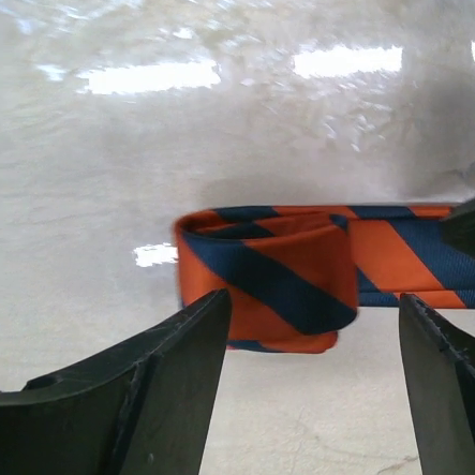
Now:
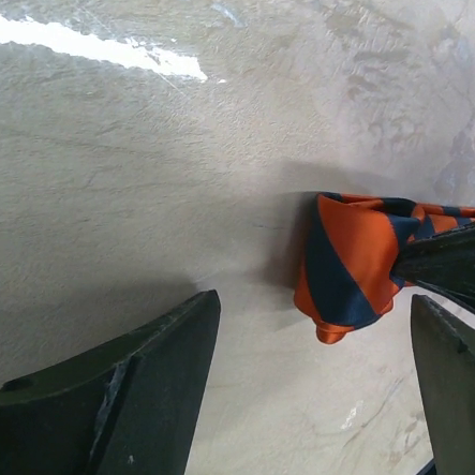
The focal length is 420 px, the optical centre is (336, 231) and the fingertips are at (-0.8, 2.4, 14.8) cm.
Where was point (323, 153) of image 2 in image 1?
[239, 169]
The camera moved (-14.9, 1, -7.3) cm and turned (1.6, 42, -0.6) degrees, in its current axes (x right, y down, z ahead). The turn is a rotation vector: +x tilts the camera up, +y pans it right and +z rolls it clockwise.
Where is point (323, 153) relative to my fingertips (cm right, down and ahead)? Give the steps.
Same point in image 1: (239, 169)
Lens distortion: small
Without the rotation = (239, 169) rotated by (-1.6, -42, 0.6) degrees = (-260, 139)
Disparity in x = -260 - 323 = -583 px
Pixels from centre = -260 - 336 = -596 px
Depth = (focal length * move right - pixels from centre * move ahead) / disparity = (420 * (-14.9) - (-596) * (-7.3)) / (-583) = (-6258 - 4350.8) / (-583) = -10608.8 / (-583) = 18.2 cm
Right of the camera = (x - centre x) * depth / focal length = (323 - 336) * 18.2 / 420 = -0.6 cm
Down from the camera = (y - centre y) * depth / focal length = (153 - 231) * 18.2 / 420 = -3.4 cm
Offset = (right, down, depth) - fingertips = (-0.6, -3.4, 18.2) - (-0.8, 2.4, 14.8) = (0.2, -5.8, 3.4) cm
Between the fingers? no
